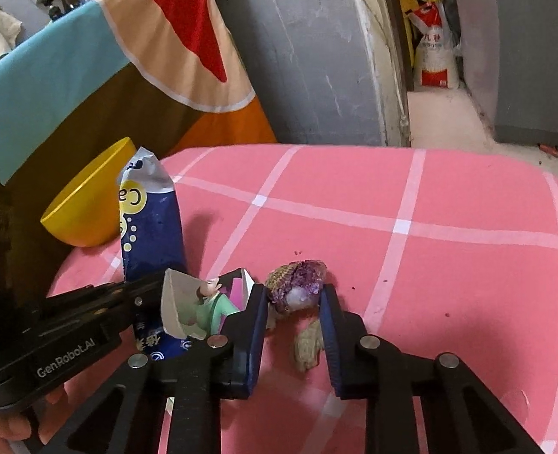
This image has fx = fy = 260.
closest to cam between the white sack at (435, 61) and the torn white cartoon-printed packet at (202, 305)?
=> The torn white cartoon-printed packet.
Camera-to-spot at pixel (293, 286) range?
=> Approx. 113 mm.
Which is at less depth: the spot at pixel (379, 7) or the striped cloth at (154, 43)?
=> The striped cloth at (154, 43).
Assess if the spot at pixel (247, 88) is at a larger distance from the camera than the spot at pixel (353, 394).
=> Yes.
